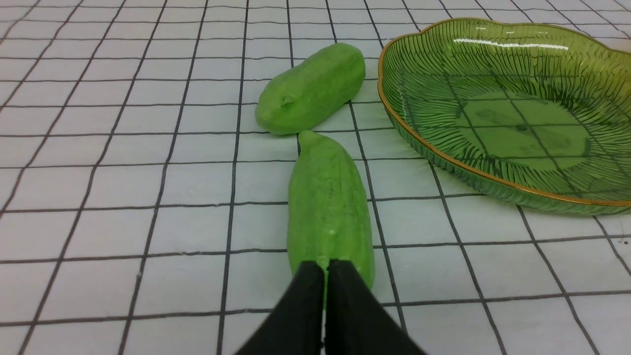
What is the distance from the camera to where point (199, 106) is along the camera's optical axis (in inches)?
14.76

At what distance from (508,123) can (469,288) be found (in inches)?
6.86

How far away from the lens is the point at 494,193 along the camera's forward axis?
28.6cm

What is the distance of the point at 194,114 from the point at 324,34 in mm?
189

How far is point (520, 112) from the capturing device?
1.266ft

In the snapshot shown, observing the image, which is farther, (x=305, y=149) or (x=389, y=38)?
(x=389, y=38)

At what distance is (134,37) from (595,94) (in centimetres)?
44.2

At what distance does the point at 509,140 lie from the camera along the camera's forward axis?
358 millimetres

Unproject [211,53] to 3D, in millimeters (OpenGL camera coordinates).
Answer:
(-105, 128, -440)

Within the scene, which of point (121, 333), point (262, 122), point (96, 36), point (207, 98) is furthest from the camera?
point (96, 36)

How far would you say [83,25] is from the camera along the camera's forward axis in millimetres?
470

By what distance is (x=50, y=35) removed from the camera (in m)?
0.451

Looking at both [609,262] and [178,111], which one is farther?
[178,111]

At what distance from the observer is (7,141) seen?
1.087 ft

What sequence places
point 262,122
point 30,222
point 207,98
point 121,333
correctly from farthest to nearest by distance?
point 207,98 → point 262,122 → point 30,222 → point 121,333

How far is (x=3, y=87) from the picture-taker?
0.382 metres

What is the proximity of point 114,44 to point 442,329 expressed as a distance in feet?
1.313

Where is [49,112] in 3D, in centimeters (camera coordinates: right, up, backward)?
(-21.5, 5.6, -35.9)

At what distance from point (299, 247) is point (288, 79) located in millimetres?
156

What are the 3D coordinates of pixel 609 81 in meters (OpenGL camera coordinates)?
(0.257, 0.089, -0.394)

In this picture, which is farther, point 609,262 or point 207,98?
point 207,98

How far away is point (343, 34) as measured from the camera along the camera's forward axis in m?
0.483

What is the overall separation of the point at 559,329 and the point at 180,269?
0.215m
